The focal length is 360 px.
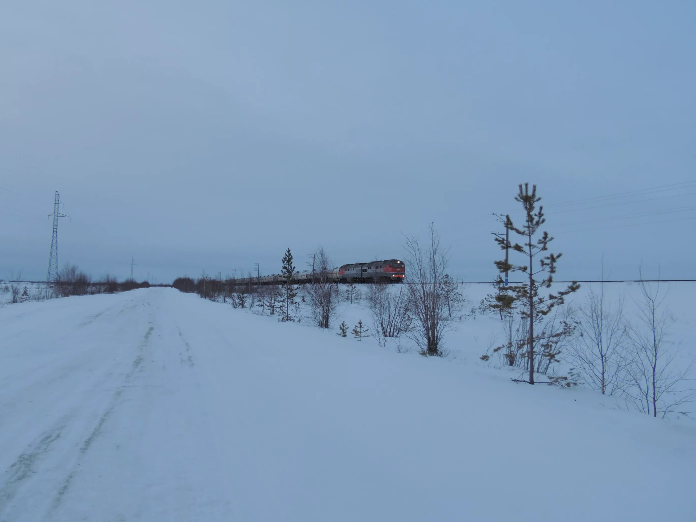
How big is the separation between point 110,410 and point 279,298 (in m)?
20.8

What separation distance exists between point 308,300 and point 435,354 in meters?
16.3

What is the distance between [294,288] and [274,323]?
1050 cm

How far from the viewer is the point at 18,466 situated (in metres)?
3.31

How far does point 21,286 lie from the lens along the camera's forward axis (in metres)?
47.9

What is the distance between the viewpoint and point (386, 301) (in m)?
15.6

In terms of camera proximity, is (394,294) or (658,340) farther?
(394,294)

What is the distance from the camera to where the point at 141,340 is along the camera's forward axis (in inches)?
403

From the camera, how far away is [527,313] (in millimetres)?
7744

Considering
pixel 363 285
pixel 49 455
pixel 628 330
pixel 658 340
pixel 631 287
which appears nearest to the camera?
pixel 49 455

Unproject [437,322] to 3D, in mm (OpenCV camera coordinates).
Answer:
(2797, 1941, 11393)

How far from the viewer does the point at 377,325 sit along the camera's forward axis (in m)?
16.0

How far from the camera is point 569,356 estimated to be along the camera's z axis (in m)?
11.3

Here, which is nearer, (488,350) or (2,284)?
(488,350)

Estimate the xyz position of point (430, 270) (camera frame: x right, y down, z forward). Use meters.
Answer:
(2.56, 0.28, 11.33)

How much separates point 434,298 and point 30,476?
970 centimetres

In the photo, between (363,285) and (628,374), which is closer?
(628,374)

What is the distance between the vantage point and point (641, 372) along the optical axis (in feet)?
23.2

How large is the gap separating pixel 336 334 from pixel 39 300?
27089 millimetres

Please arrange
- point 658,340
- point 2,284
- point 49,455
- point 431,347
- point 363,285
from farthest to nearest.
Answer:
point 2,284
point 363,285
point 431,347
point 658,340
point 49,455

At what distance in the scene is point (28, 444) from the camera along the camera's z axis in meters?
3.73

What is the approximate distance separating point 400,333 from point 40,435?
40.8ft

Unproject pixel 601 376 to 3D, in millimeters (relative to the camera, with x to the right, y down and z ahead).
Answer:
(5552, 2529, 8047)
